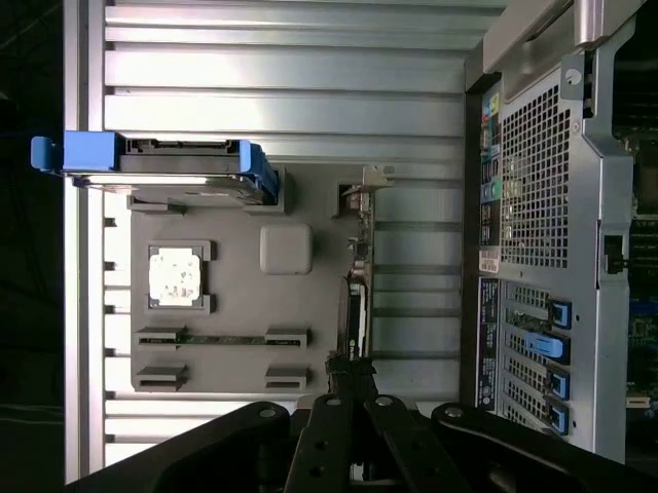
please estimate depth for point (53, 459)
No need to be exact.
About 118 centimeters.
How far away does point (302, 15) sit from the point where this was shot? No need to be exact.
About 36 centimeters.
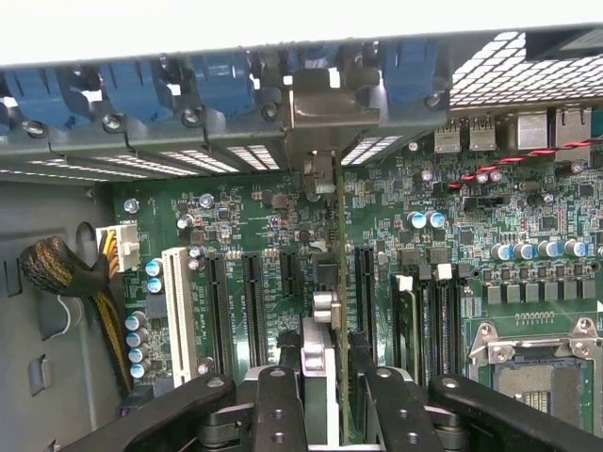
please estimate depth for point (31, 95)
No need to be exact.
About 8 centimeters.
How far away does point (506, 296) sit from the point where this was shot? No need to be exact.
About 20 centimeters.
